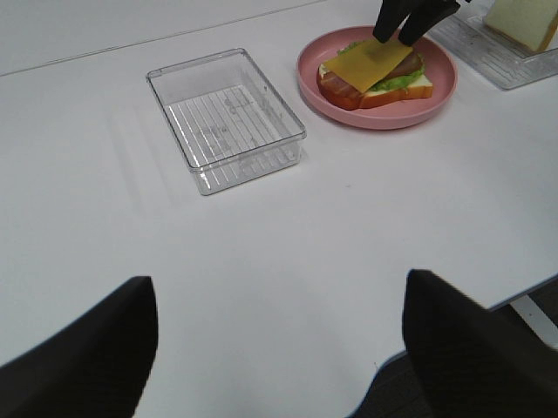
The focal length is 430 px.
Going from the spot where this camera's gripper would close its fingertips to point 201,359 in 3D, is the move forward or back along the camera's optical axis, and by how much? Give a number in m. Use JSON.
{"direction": "forward", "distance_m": 0.234}

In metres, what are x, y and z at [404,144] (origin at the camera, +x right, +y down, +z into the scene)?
(0.153, -0.056, 0.520)

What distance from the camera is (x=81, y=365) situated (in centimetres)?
7.8

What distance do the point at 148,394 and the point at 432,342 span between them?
0.297 metres

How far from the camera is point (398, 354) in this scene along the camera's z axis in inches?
14.05

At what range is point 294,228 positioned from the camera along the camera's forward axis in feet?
1.444

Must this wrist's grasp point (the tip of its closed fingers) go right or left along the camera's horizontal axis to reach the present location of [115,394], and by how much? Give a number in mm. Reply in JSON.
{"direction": "left", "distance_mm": 35}

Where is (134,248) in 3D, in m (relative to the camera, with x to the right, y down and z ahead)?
(-0.141, 0.058, 0.426)

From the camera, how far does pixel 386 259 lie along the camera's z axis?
0.415 metres

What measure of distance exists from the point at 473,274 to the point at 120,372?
378 mm

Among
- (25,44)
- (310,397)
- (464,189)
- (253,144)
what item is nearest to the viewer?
(310,397)

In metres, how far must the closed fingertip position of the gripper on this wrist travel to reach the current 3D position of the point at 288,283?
0.283

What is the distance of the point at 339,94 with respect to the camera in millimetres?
546

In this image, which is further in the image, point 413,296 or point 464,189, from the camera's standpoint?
point 464,189

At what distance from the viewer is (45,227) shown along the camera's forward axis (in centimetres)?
44.4

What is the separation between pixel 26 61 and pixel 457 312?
71.7 centimetres

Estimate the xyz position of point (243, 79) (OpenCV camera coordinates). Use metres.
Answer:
(-0.046, -0.152, 0.593)

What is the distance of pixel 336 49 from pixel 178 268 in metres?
0.407

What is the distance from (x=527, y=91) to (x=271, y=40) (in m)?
0.371

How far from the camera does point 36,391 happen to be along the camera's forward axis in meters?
0.067

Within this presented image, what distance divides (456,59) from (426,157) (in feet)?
0.720

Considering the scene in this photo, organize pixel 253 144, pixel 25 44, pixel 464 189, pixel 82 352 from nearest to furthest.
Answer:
pixel 82 352, pixel 464 189, pixel 253 144, pixel 25 44

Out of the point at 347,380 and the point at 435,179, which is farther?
the point at 435,179

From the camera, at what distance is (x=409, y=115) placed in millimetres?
519

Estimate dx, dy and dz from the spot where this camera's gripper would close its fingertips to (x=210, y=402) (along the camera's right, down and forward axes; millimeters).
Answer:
(-51, 131, 212)

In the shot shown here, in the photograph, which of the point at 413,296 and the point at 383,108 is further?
the point at 383,108

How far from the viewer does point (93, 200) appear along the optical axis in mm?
467
